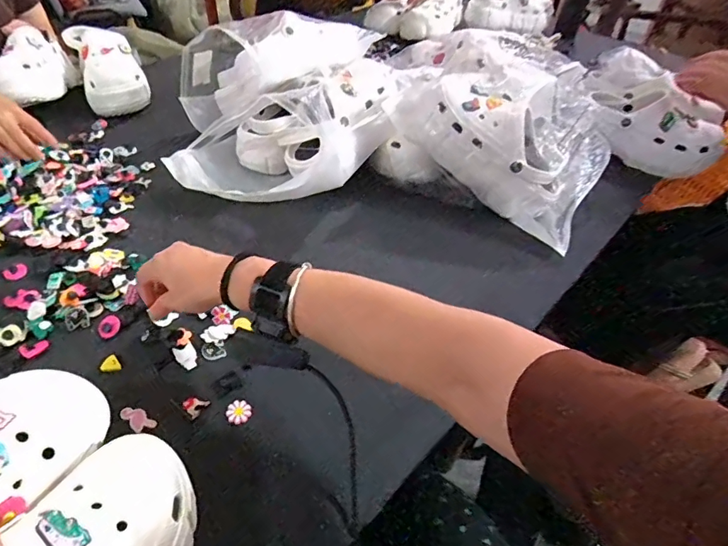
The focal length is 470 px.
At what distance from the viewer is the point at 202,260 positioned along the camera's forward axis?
452 millimetres

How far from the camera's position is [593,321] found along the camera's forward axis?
3.950ft

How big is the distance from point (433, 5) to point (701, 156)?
2.351 feet

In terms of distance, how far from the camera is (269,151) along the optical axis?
2.339 ft

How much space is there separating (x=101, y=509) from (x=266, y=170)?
54.4cm

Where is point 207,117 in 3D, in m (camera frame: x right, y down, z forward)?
(-0.278, -0.275, 0.811)

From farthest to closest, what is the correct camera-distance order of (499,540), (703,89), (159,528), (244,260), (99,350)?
1. (703,89)
2. (499,540)
3. (99,350)
4. (244,260)
5. (159,528)

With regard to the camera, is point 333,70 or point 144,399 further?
point 333,70

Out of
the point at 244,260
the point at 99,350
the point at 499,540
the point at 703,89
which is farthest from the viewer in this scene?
the point at 703,89

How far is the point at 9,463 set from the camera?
1.005 feet

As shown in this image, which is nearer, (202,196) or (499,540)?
(499,540)

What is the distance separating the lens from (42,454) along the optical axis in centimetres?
32.7

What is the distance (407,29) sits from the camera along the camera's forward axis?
48.55 inches

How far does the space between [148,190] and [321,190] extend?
264mm

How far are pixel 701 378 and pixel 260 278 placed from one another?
126.8 cm

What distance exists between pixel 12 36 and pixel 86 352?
0.650 meters

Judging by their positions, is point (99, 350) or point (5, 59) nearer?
point (99, 350)

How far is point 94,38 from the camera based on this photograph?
2.738ft

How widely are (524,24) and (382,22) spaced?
403 mm

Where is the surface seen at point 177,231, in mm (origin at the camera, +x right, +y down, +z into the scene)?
(-265, -59, 644)

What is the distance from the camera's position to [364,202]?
728 millimetres

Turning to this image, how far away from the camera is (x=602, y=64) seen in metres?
0.971

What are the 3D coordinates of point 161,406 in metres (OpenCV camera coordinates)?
(-0.206, 0.135, 0.459)
